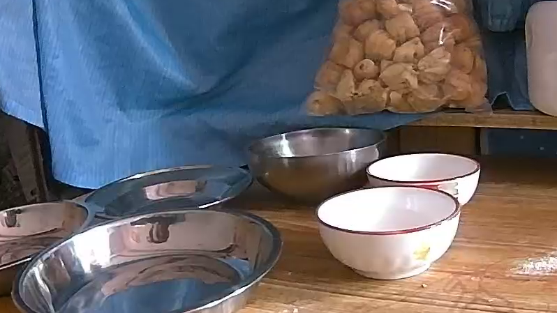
| the metal bowl at column 168, row 277 distance from viewpoint (inches) | 12 |
| the white bowl at column 370, row 239_width (inches) | 3 |
